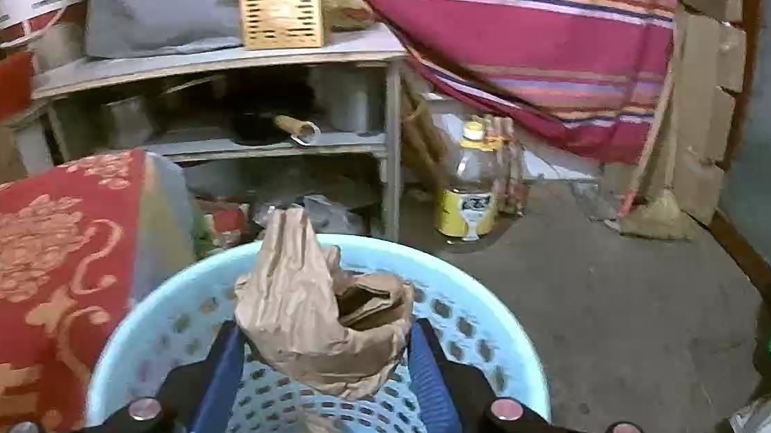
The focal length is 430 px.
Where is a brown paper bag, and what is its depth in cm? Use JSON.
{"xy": [335, 329], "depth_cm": 10.8}
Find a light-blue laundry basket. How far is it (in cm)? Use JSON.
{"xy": [170, 329], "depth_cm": 26.5}
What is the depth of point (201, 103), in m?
1.06
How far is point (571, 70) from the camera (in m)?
1.02
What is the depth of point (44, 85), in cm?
80.9
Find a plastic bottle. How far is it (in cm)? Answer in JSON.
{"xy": [465, 208], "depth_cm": 100.4}
